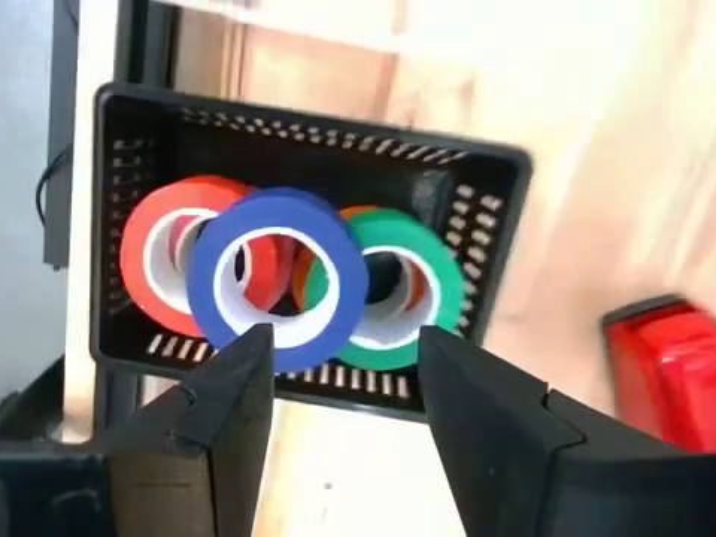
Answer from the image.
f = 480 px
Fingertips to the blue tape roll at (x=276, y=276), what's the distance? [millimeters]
83 millimeters in a straight line.
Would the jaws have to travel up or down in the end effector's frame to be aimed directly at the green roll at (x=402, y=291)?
In the gripper frame, the vertical direction toward the green roll at (x=402, y=291) is down.
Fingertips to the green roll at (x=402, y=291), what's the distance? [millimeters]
110 millimeters in a straight line.
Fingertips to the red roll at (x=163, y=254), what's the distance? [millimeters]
106 millimeters in a straight line.
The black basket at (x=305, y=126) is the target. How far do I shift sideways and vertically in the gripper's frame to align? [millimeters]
Move the gripper 11 millimeters left and 46 millimeters up.
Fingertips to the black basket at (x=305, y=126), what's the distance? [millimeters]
91 millimeters in a straight line.
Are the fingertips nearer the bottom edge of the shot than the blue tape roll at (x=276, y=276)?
Yes.
